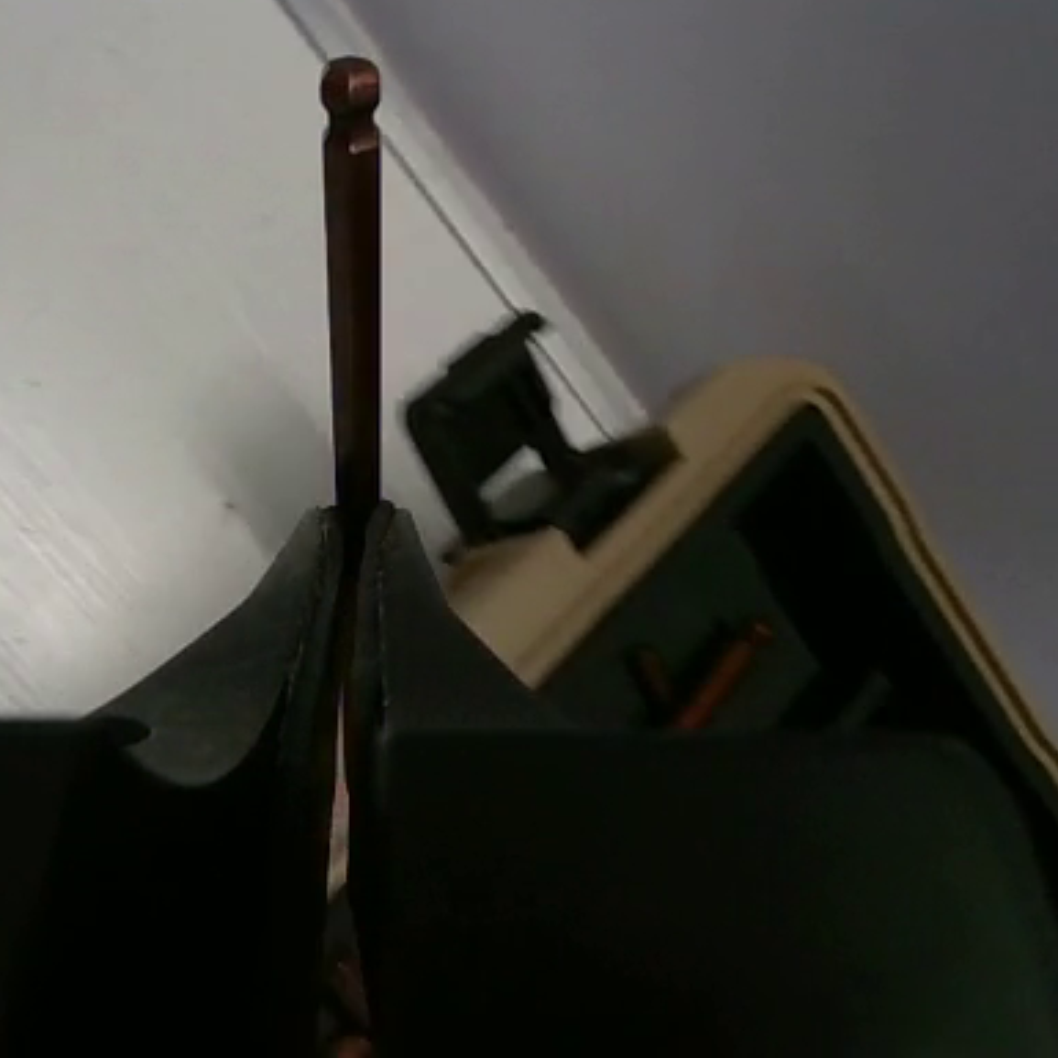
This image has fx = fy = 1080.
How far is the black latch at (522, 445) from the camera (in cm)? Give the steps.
Actual size ≈ 6.5 cm
Edges: (445, 368), (604, 527)
Apparent size = √((604 - 445)² + (527 - 368)²) = 225 px
Depth = focal length · actual size / apparent size = 1080 · 6.5 / 225 = 31.2 cm
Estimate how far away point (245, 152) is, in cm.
46.7
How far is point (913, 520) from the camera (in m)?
0.351
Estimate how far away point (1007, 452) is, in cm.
42.4
